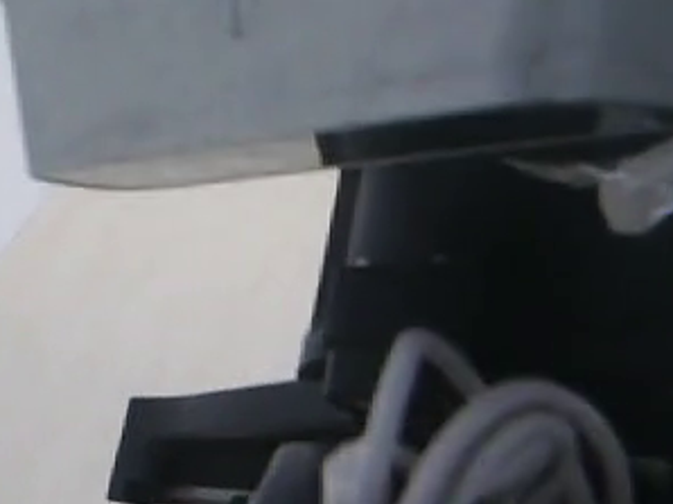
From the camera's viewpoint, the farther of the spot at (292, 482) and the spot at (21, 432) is the spot at (21, 432).
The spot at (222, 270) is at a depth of 73.7 cm.
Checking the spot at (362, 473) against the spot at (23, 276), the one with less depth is the spot at (362, 473).
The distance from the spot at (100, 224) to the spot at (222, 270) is 13.4 cm.
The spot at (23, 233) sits 84.7 cm from the camera.
